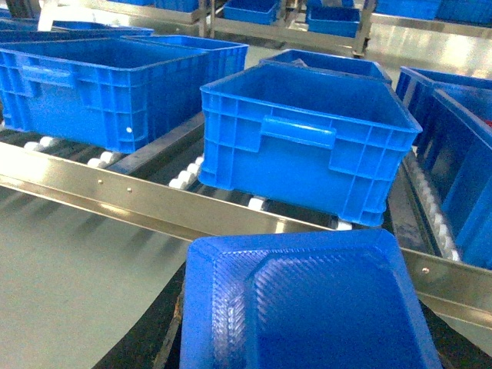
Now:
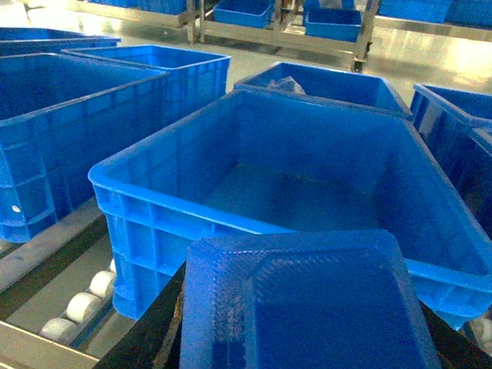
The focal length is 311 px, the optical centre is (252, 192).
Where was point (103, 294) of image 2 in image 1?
[187, 182]
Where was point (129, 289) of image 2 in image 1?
[213, 165]
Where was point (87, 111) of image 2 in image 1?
[166, 71]
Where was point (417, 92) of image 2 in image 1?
[402, 72]
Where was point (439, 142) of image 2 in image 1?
[414, 106]
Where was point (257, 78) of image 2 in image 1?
[273, 58]
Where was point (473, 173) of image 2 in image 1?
[433, 120]
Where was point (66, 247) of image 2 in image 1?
[159, 156]
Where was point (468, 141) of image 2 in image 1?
[431, 99]
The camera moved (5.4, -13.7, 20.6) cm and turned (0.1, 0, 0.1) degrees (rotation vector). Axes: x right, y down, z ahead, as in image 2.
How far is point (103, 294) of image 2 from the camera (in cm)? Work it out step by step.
Same point in image 1: (187, 182)
Lens distortion: small
Without the rotation = (187, 182) rotated by (-0.1, 0, -0.1) degrees = (187, 183)
Shift in y = 183 - 294 = -111 px
Pixels from centre = 183 - 192 = -9 px
Depth = (focal length * move down - pixels from centre * move ahead) / shift = (311 * (-13.7) - (-9) * 20.6) / (-111) = (-4260.7 - (-185.4)) / (-111) = -4075.3 / (-111) = 36.7 cm
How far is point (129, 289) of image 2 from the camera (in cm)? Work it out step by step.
Same point in image 1: (213, 165)
Lens distortion: small
Without the rotation = (213, 165) rotated by (-0.1, 0, -0.1) degrees = (213, 166)
Shift in y = 166 - 289 = -123 px
Pixels from centre = 166 - 192 = -26 px
Depth = (focal length * move down - pixels from centre * move ahead) / shift = (311 * (-13.7) - (-26) * 20.6) / (-123) = (-4260.7 - (-535.6)) / (-123) = -3725.1 / (-123) = 30.3 cm
